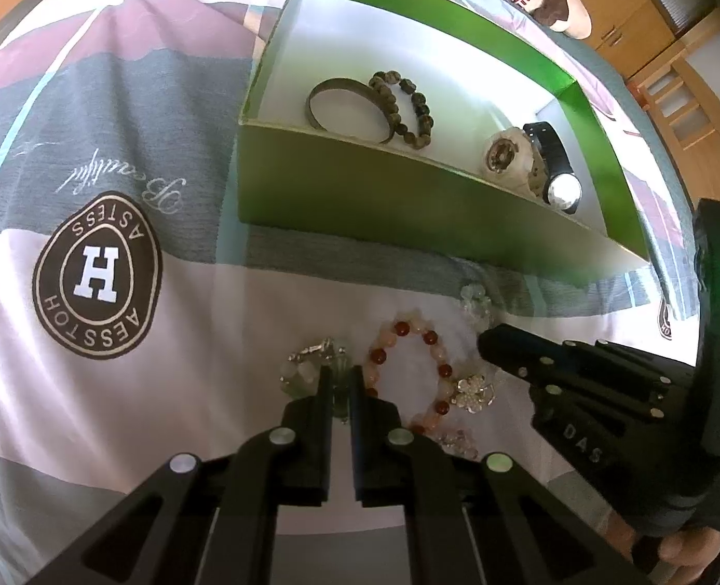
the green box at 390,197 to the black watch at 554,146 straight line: 0.164 m
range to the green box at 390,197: 0.123 m
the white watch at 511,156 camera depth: 0.188 m
